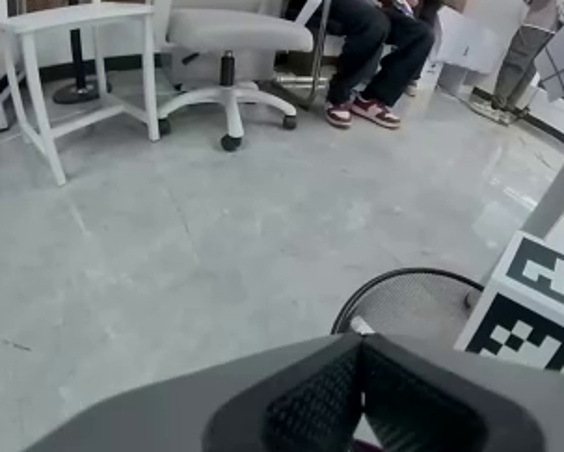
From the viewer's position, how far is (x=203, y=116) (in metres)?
1.130

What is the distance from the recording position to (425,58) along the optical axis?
104.4 centimetres

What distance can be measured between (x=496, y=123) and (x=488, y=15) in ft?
4.998

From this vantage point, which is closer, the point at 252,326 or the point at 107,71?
the point at 252,326

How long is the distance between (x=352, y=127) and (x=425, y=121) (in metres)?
0.582

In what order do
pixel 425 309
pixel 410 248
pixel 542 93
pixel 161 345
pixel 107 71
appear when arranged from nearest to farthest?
pixel 161 345 < pixel 425 309 < pixel 410 248 < pixel 107 71 < pixel 542 93

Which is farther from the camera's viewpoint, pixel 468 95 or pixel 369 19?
pixel 468 95

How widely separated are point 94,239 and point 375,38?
1.094 meters

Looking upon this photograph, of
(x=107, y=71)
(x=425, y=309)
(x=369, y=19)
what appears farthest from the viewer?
(x=107, y=71)

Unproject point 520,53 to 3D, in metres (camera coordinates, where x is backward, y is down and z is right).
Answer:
(-1.493, -1.395, 1.838)

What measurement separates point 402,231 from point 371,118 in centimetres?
80.2

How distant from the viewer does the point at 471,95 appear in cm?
238.9

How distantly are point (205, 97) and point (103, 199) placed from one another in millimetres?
519

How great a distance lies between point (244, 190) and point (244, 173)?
0.082 metres

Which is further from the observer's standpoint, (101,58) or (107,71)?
(107,71)

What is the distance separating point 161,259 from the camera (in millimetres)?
609

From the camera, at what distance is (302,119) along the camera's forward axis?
1206 millimetres

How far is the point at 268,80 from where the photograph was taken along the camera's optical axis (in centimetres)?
145.0

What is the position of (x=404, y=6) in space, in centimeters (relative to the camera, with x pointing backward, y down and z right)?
(-91.2, -93.4, 47.4)

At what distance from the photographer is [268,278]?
1.967 feet

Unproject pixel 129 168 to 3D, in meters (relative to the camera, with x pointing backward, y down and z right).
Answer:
(-0.832, -0.164, -0.464)

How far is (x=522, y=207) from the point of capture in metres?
0.892

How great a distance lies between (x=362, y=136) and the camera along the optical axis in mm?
1157
